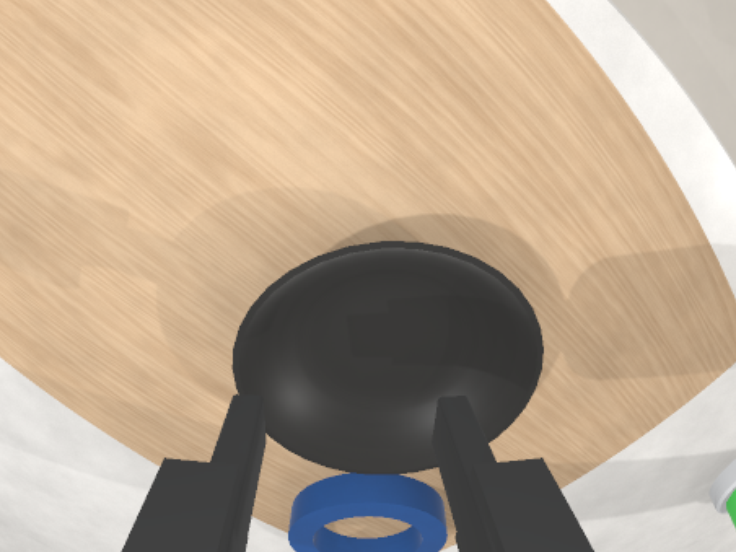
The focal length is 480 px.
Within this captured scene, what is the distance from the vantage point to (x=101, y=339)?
0.781 ft

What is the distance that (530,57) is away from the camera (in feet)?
0.554

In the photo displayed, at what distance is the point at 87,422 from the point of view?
27.7 centimetres

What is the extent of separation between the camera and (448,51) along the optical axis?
168 mm

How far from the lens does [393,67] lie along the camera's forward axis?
0.171 meters

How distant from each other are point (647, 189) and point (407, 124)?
11.8cm

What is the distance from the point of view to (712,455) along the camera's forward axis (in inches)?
12.28

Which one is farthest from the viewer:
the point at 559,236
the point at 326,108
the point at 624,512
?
the point at 624,512

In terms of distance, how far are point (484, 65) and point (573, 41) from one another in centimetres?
4.0

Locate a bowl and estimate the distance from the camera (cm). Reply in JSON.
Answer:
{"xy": [386, 354], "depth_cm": 23.7}

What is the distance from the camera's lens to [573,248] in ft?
0.697

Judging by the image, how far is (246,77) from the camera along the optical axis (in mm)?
172

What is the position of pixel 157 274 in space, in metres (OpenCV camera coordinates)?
(-0.101, 0.000, 0.217)

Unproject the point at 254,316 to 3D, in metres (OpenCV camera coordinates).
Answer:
(-0.046, 0.017, 0.192)

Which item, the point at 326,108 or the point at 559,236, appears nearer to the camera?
the point at 326,108

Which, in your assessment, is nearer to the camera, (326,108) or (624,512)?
(326,108)

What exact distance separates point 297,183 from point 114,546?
418mm

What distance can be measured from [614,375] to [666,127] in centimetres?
14.4
